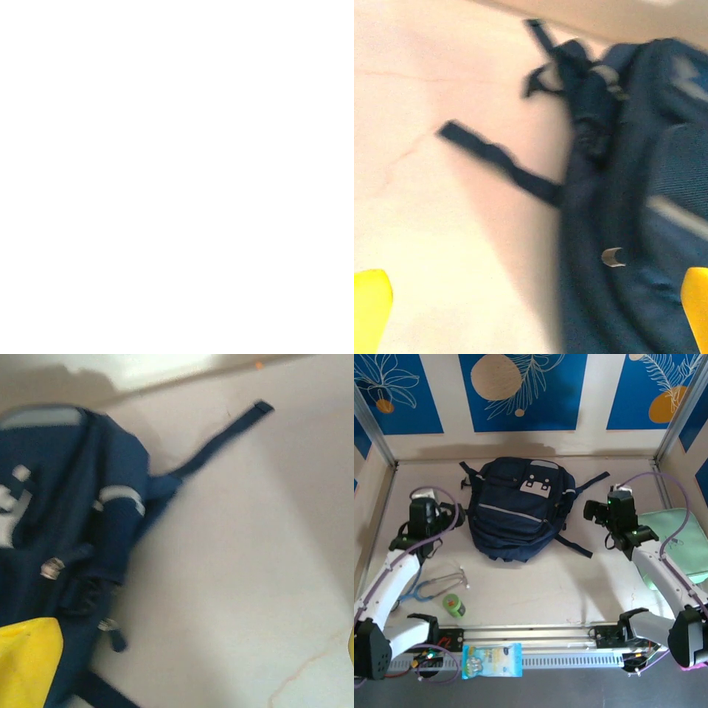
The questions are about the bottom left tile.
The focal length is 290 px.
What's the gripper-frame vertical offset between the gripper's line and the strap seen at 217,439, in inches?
Up by 0.4in
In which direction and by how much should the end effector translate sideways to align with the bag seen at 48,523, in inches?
Left by 5.7in
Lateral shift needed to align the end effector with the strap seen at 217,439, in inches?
Right by 0.7in
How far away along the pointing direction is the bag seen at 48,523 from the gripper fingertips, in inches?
Roughly 6.7in
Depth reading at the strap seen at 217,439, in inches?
Roughly 14.9in
